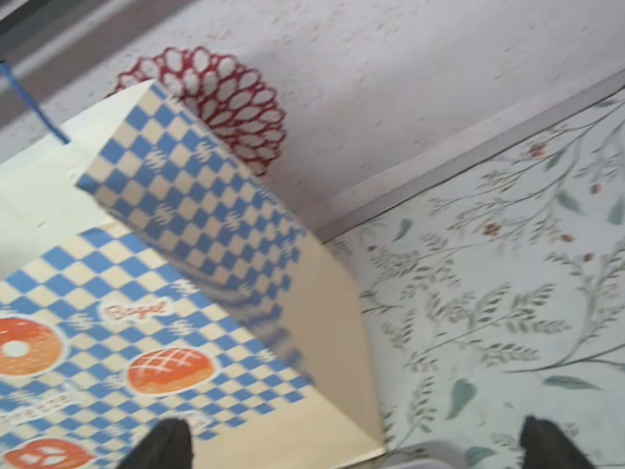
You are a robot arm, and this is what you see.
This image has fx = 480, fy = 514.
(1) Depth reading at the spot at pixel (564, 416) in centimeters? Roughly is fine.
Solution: 33 cm
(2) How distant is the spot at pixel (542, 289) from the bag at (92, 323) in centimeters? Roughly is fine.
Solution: 33 cm
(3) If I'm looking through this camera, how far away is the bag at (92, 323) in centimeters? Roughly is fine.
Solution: 27 cm
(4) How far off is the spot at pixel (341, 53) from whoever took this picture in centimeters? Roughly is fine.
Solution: 43 cm
